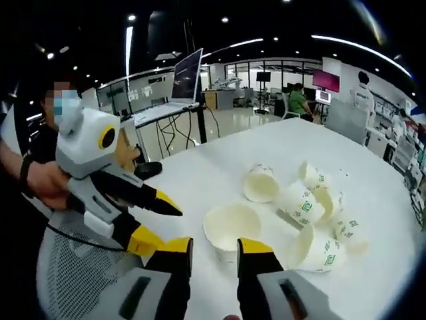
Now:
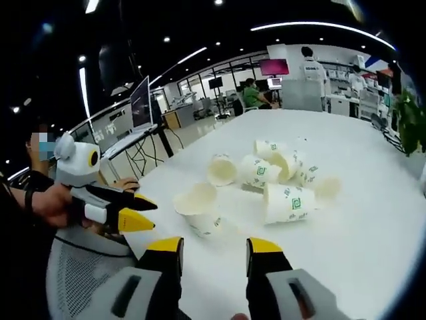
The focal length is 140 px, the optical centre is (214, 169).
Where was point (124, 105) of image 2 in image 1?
[167, 72]
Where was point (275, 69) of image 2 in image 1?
[327, 83]
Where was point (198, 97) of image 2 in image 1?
[241, 85]
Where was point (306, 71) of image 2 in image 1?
[356, 96]
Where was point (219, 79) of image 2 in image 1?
[268, 74]
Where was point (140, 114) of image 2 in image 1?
[181, 86]
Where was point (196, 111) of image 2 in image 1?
[237, 98]
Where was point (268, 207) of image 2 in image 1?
[305, 258]
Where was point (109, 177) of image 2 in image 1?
[133, 140]
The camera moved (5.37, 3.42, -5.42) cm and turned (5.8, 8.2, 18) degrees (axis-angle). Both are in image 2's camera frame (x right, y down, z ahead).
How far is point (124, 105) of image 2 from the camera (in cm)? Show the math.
In image 1: (167, 72)
Lens distortion: too large to triangulate
Depth by eye ≈ 468.8 cm
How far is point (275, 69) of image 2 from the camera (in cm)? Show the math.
In image 1: (327, 83)
Lens distortion: too large to triangulate
Depth by eye ≈ 198.3 cm
